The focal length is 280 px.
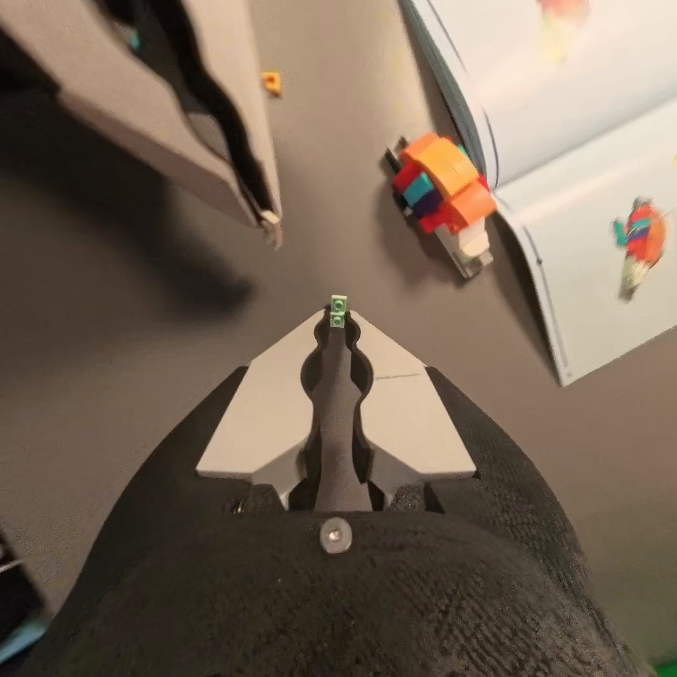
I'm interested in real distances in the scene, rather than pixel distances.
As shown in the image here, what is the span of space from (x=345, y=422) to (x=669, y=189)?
215 millimetres

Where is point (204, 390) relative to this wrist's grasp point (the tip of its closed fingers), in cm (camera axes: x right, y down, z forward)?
(-7.2, 4.1, 0.0)

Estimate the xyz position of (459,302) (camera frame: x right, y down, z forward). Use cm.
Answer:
(6.9, -2.1, 16.3)

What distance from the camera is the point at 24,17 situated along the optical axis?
0.212 ft

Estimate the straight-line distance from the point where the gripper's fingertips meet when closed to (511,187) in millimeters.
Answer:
118

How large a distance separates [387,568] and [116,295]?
16.8 cm

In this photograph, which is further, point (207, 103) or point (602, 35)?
point (602, 35)

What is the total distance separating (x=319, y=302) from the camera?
15.5cm

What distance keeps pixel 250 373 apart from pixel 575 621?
8.7 cm

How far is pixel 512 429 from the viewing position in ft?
0.570

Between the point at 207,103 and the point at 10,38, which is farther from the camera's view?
the point at 207,103

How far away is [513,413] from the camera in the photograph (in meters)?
0.173

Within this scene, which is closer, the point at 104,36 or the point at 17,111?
the point at 104,36

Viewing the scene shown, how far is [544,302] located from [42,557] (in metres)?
0.305

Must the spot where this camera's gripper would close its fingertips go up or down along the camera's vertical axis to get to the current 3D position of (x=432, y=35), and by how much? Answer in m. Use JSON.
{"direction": "up", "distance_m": 0.136}

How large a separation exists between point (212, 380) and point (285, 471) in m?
0.102

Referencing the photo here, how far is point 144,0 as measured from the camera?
8.6 cm

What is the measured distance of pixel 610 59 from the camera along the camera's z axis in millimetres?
144

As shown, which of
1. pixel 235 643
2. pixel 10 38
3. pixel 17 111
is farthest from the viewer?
pixel 17 111

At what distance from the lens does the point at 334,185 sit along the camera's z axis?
0.150 metres

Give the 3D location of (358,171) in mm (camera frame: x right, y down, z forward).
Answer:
(11, -89, 151)

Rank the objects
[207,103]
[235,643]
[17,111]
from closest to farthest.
[235,643] → [207,103] → [17,111]

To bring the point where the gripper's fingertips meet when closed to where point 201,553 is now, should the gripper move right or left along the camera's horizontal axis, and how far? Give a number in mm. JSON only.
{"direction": "left", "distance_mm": 23}

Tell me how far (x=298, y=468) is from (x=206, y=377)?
0.103 metres

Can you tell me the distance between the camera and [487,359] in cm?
16.8

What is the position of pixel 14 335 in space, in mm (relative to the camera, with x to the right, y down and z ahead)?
(-162, -2, 142)

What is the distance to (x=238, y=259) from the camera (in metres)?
0.149
